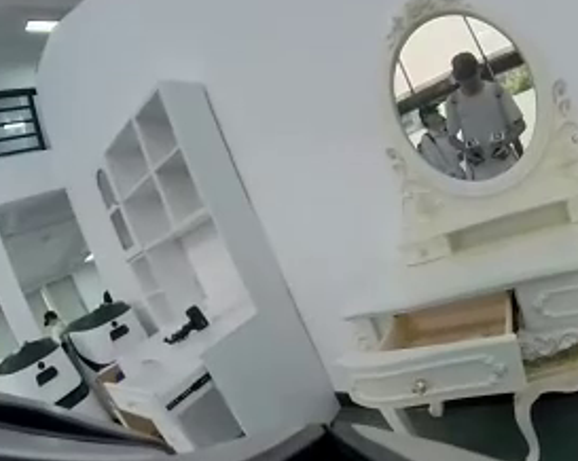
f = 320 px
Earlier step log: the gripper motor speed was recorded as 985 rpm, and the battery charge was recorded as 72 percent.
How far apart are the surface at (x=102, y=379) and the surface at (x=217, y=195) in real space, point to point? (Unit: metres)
1.53 metres
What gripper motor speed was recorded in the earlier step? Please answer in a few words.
985 rpm
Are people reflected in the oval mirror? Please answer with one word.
Yes
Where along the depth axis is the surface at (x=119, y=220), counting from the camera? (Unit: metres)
1.92 metres
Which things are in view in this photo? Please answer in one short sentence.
The photo shows an ornate dressing table with an oval mirror, a white desk with shelves, a black object on the desk, and two white and dark machines on the left.
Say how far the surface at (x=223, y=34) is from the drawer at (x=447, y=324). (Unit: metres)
1.54 metres
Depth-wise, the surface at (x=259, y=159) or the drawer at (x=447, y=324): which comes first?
the drawer at (x=447, y=324)
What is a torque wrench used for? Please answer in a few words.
Tightening fasteners to a set torque
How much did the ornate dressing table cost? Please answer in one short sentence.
The price of the dressing table cannot be determined from the photo.
